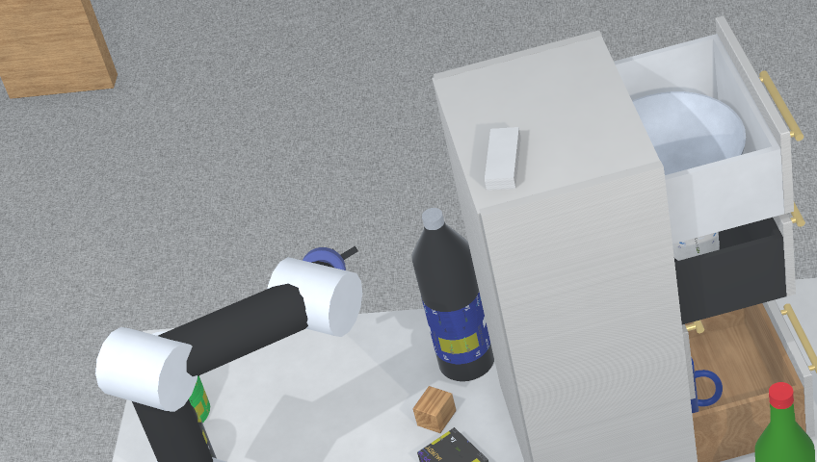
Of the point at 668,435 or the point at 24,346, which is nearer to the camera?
the point at 668,435

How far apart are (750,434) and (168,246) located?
6.482 ft

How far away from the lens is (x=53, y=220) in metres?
4.33

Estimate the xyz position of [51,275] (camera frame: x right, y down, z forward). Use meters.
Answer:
(-0.827, 0.104, 4.191)

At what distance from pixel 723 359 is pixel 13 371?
186.9 centimetres

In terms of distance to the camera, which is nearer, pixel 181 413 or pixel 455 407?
pixel 181 413

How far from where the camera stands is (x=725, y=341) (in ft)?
8.88

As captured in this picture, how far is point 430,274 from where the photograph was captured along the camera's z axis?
102.83 inches

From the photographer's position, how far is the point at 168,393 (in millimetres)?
2288

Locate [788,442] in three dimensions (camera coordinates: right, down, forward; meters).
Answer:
(0.480, 0.267, 2.286)

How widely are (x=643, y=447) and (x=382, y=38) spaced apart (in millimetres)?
2327

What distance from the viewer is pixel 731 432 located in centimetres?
251.3

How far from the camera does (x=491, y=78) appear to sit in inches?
91.14

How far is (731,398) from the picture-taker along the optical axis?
2.62 metres

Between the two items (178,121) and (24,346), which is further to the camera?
(178,121)

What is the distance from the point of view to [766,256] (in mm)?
2297

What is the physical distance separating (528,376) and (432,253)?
0.34 m
